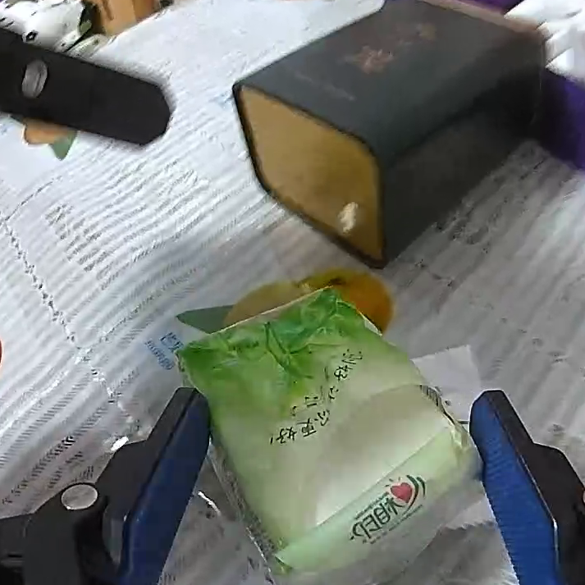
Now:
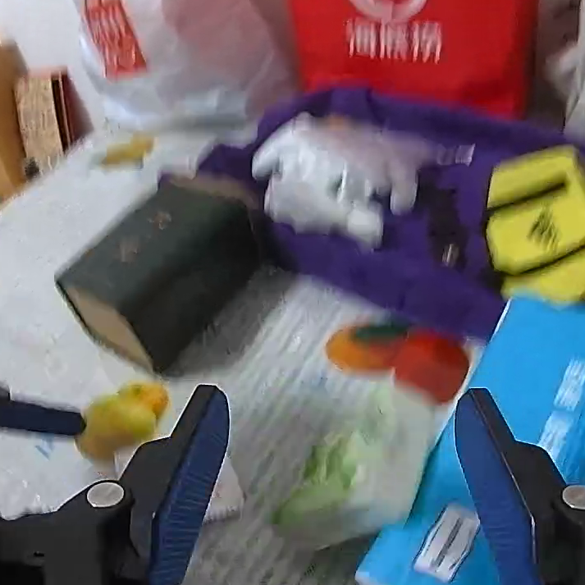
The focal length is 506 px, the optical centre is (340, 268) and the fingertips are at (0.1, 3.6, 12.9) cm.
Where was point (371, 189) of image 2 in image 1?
out of view
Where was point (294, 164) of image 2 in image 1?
[576, 26]
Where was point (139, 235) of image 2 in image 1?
[387, 44]
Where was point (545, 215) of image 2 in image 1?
out of view
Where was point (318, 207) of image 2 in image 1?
out of view
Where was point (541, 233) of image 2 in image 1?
out of view
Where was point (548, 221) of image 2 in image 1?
out of view
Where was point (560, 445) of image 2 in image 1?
out of view
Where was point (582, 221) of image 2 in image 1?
out of view
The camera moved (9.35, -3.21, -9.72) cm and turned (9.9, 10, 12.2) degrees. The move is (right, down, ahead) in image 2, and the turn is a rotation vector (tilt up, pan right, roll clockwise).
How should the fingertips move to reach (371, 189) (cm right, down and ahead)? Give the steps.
In image 1: out of view, so can't triangulate
Depth ≈ 36.7 cm
Right of the camera = (x − centre x) × depth ÷ focal length = (371 − 340) × 36.7 ÷ 506 = 2.2 cm
Down from the camera = (y − centre y) × depth ÷ focal length = (189 − 268) × 36.7 ÷ 506 = -5.7 cm
Offset = (right, down, depth) − fingertips = (2.2, -5.7, 36.7) − (0.1, 3.6, 12.9) = (2.1, -9.3, 23.8) cm
Between the fingers? no
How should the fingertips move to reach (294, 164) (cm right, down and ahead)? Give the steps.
In image 1: (576, 26)
Lens distortion: too large to triangulate
Depth ≈ 37.1 cm
Right of the camera ≈ -3.4 cm
Down from the camera ≈ -7.8 cm
Offset = (right, down, depth) − fingertips = (-3.4, -7.8, 37.1) − (0.1, 3.6, 12.9) = (-3.5, -11.4, 24.2) cm
Between the fingers? no
